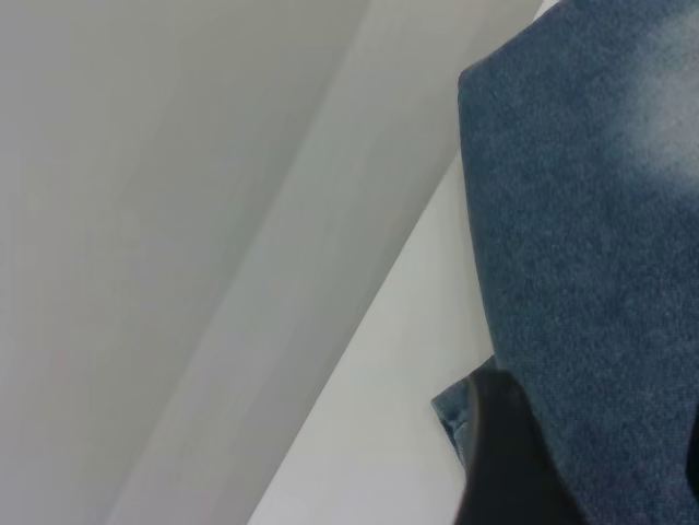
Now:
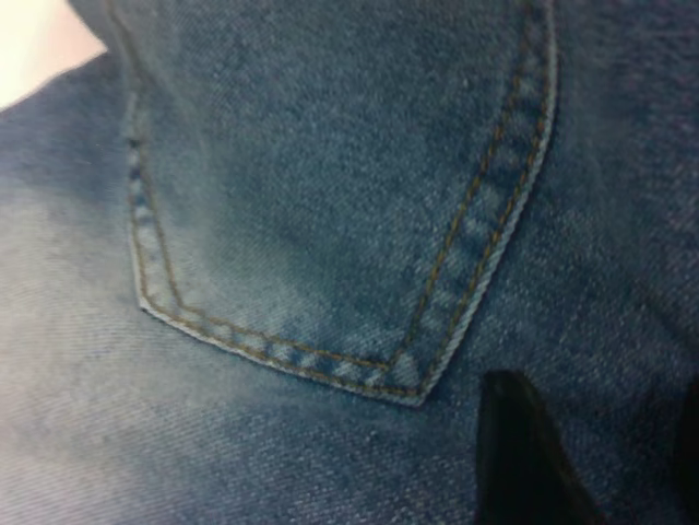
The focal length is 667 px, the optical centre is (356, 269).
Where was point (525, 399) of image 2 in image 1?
on the gripper
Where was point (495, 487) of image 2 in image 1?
on the gripper
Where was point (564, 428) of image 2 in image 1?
moved
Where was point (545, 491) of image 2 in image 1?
on the gripper
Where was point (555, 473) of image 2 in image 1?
on the gripper
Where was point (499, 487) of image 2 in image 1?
on the gripper
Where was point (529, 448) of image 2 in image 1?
on the gripper
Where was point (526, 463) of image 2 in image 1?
on the gripper
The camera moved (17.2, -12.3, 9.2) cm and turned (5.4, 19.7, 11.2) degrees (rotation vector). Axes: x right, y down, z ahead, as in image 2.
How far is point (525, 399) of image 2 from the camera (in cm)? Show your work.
Match in image 1: it moves with the camera, so can't triangulate
Depth by eye ~ 11.0 cm
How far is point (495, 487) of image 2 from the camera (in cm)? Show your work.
Match in image 1: it moves with the camera, so can't triangulate
Depth by eye ~ 8.6 cm
